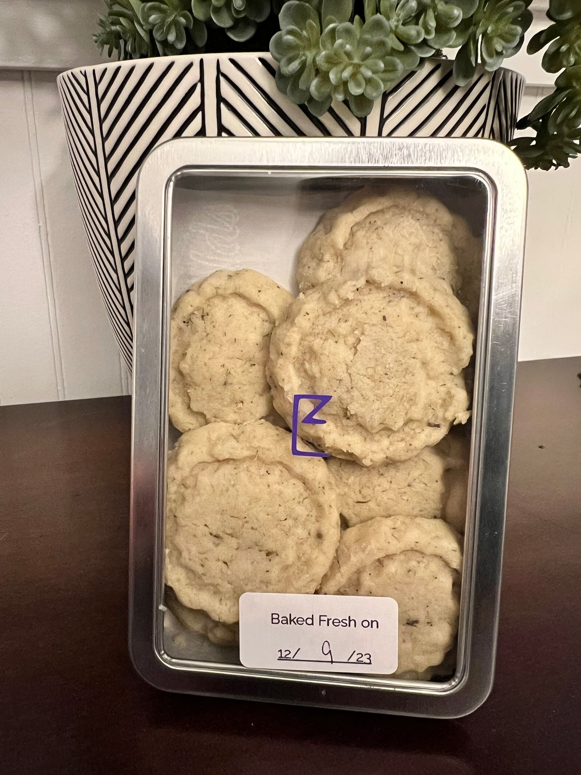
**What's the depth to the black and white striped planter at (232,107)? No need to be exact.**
0.26 m

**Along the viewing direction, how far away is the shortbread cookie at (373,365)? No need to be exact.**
0.25 m

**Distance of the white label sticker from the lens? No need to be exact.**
0.25 m

